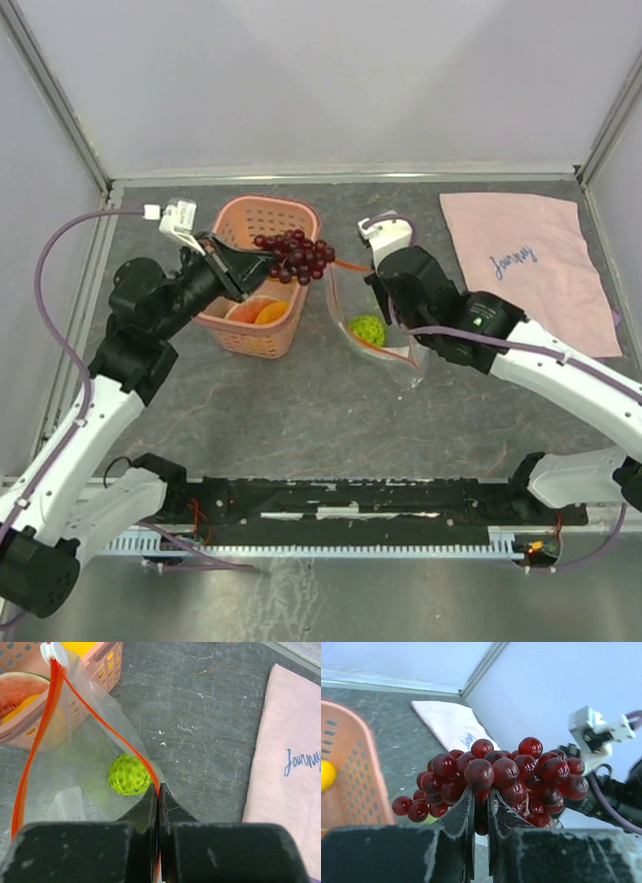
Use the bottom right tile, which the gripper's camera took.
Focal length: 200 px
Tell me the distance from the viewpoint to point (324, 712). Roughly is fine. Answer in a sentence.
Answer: It's roughly 287 mm from the lens.
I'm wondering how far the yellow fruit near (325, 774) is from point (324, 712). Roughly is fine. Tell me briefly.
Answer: approx 113 mm
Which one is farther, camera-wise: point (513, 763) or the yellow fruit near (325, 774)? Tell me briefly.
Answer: The yellow fruit near (325, 774).
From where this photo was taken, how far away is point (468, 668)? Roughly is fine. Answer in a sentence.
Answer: Point (468, 668) sits about 866 mm away.
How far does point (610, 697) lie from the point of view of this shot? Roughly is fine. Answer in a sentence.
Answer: I'd estimate 659 mm.
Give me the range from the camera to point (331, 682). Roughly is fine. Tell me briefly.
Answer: Close to 512 mm.
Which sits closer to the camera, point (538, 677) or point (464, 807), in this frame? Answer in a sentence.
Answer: Point (464, 807) is closer to the camera.
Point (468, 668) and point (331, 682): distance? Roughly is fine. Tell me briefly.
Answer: Approximately 528 mm.
